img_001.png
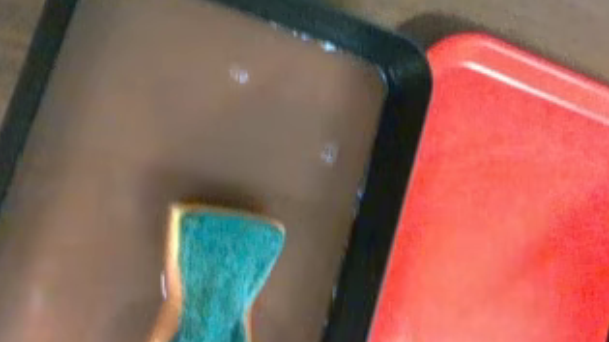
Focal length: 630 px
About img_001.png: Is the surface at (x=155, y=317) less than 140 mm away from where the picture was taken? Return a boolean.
false
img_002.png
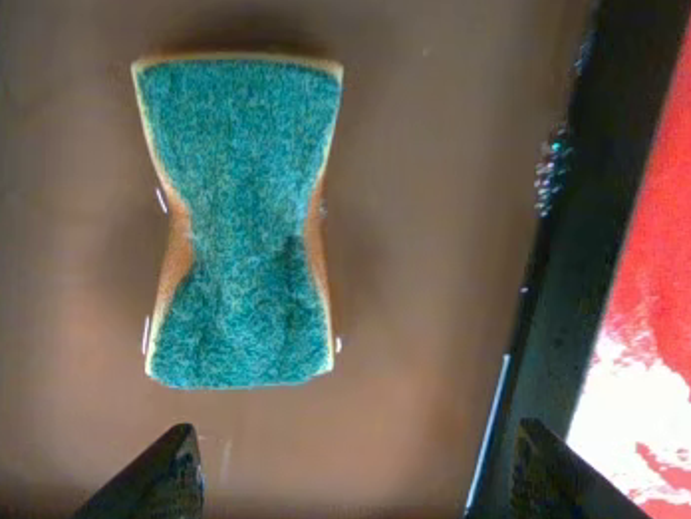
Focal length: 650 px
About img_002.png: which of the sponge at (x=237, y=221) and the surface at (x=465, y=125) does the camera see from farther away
the surface at (x=465, y=125)
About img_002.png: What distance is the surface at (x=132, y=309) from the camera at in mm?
201 mm
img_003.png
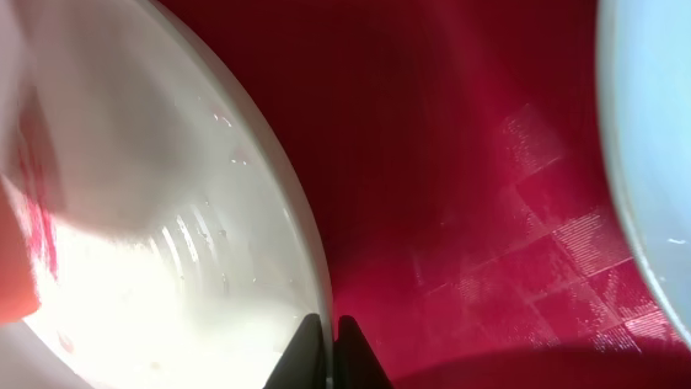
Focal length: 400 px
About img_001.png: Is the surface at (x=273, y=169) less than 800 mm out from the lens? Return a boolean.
true
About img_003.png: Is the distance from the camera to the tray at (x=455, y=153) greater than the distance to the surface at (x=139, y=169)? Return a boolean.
false
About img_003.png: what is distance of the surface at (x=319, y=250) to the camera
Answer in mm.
104 mm
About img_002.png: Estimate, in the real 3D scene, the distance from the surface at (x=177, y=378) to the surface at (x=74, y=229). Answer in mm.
55 mm
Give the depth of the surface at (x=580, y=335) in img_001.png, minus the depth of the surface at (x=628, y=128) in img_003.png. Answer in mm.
322 mm
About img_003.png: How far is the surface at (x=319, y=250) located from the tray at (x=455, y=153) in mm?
42 mm
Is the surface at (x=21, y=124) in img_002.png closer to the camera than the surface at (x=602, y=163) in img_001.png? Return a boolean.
true
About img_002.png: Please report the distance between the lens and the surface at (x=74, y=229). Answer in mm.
191 mm
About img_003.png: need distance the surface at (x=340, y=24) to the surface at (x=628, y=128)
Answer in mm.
59 mm
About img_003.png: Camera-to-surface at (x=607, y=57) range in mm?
72 mm
